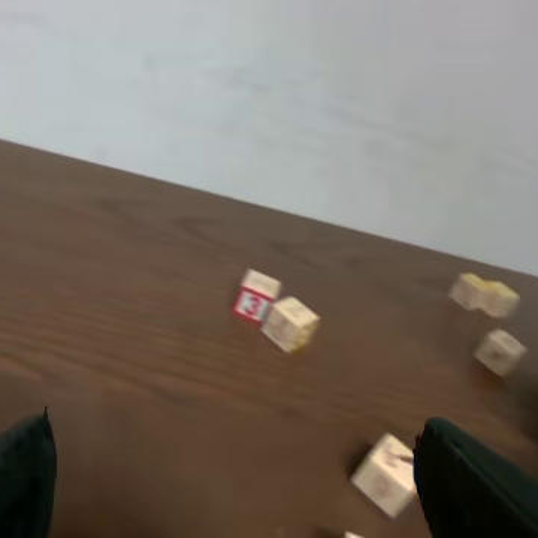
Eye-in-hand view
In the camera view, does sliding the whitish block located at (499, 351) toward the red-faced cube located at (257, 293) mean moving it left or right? left
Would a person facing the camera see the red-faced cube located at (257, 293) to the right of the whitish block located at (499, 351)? yes
